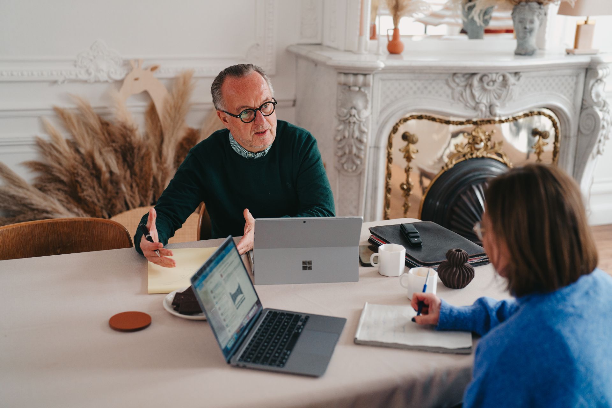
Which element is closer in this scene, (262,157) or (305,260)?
(305,260)

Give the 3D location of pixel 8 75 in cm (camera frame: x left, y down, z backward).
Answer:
(153, -66, -282)

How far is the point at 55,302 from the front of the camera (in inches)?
54.3

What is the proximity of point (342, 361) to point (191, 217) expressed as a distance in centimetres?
205

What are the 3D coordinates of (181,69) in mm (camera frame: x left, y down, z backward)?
(701, -755, -3084)

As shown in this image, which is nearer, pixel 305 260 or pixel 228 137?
pixel 305 260

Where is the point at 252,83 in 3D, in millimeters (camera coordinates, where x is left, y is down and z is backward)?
(180, -410, -1857)

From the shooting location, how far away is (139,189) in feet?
9.98

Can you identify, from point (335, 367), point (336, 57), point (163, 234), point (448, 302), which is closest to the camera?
point (335, 367)

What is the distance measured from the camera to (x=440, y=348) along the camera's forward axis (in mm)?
1179

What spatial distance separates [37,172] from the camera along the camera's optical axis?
2979 mm

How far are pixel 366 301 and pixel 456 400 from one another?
34 cm

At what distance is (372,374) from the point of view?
1.10m

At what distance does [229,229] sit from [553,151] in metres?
2.26

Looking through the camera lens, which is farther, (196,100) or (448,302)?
(196,100)

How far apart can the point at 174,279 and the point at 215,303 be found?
0.39m

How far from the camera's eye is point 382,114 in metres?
2.94

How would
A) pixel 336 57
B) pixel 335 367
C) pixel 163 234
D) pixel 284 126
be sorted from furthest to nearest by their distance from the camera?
1. pixel 336 57
2. pixel 284 126
3. pixel 163 234
4. pixel 335 367

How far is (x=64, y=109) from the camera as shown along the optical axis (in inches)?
114

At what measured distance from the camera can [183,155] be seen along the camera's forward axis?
3.16 meters

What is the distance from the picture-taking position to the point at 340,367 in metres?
1.12

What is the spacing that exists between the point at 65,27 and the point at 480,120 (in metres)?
2.32

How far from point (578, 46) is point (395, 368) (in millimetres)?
2817
